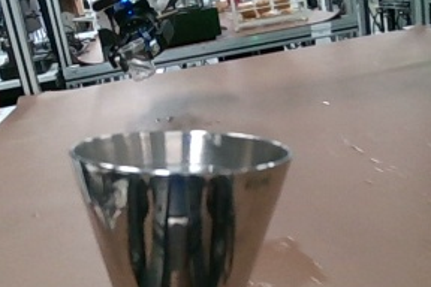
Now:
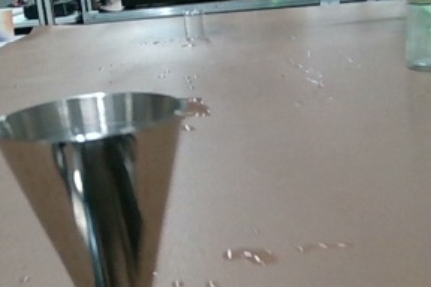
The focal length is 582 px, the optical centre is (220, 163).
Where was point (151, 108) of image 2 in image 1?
moved
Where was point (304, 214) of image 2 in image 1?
out of view
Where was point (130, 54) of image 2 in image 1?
hidden
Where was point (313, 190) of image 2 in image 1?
out of view
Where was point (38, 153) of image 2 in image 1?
moved
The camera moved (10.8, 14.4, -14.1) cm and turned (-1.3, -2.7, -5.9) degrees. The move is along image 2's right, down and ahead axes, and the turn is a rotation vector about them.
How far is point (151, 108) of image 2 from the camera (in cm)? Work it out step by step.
Match in image 1: it moved, so can't triangulate
Depth by eye ≈ 17.3 cm
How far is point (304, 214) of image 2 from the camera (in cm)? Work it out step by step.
Match in image 1: out of view, so can't triangulate
Depth by eye ≈ 35.7 cm
